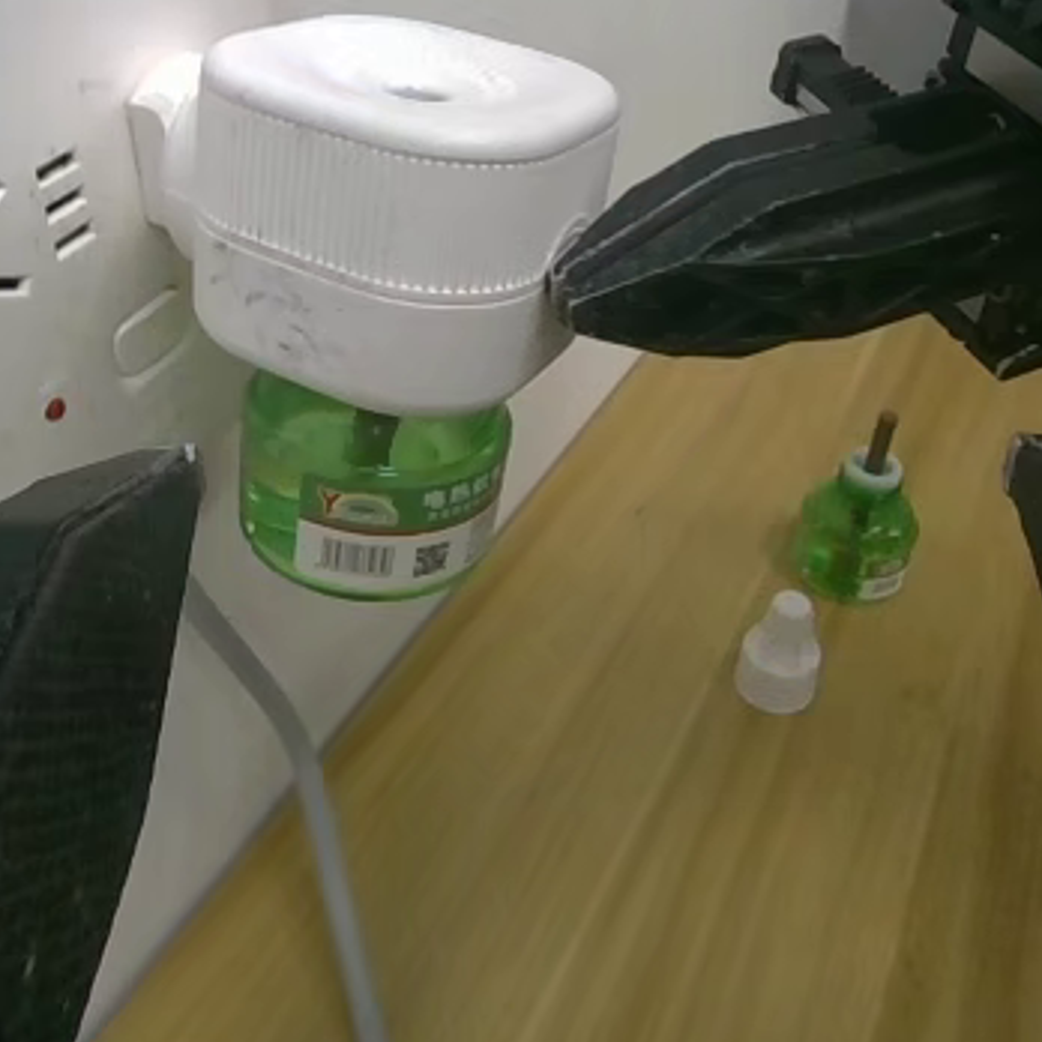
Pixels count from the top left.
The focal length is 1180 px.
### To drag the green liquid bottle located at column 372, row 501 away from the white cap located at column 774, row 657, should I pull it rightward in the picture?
no

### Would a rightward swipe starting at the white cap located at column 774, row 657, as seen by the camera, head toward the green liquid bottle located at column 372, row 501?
no

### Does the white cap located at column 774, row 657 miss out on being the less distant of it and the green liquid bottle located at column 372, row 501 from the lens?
yes

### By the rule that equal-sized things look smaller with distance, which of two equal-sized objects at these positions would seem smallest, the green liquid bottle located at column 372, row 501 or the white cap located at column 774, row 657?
the white cap

